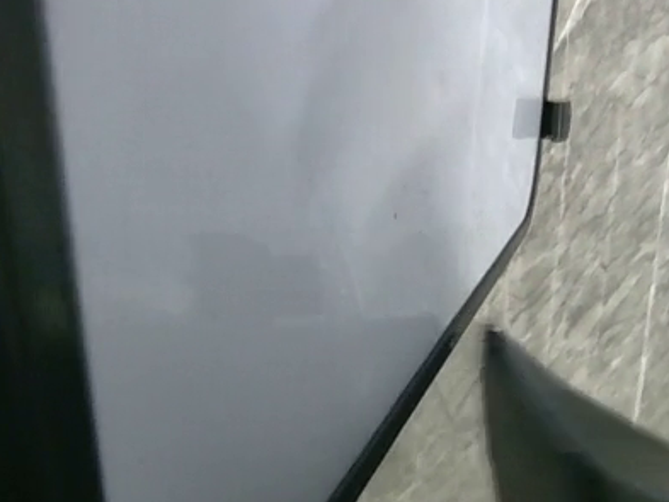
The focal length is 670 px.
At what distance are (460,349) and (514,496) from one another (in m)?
0.163

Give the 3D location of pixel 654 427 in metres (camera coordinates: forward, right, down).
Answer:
(0.373, 0.187, 0.104)

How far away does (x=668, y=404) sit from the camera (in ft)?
1.222

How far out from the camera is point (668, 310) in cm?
34.5

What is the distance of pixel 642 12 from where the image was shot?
271 millimetres

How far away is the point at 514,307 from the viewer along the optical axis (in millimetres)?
281

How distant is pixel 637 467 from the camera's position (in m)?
0.073

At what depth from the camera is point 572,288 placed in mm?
298

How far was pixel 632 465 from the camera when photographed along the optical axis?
2.91 inches

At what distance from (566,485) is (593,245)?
0.780 feet

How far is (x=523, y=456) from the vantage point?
0.104 metres

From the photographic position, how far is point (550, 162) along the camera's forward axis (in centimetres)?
26.8

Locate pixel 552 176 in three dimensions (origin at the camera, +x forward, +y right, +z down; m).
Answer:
(0.271, 0.090, -0.031)

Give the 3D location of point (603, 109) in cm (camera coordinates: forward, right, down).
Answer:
(27.5, 11.4, -6.0)
